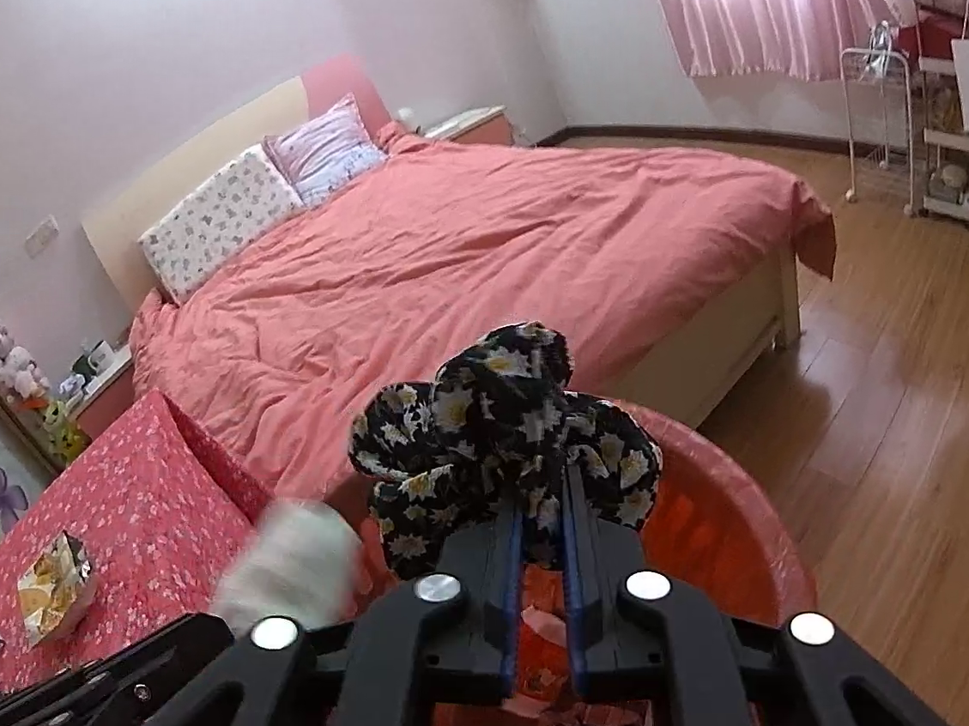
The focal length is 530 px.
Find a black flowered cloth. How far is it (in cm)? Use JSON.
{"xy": [494, 428], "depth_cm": 10.6}
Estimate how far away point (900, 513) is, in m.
0.776
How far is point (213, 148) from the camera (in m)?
1.787
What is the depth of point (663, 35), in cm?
215.6
